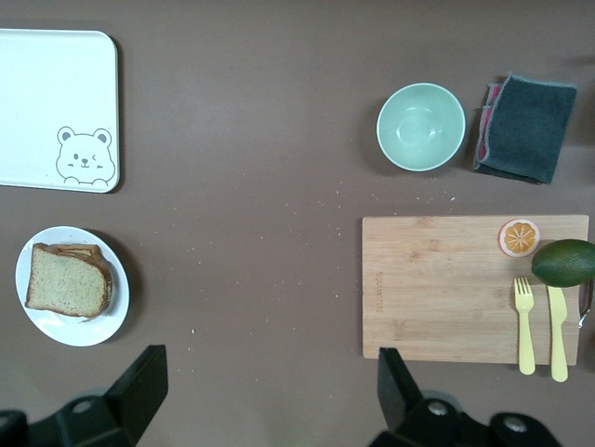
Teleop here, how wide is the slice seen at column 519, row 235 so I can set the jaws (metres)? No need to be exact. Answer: 0.06 m
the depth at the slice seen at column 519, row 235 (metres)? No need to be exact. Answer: 0.54 m
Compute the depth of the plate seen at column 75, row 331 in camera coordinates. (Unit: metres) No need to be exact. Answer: 0.67 m
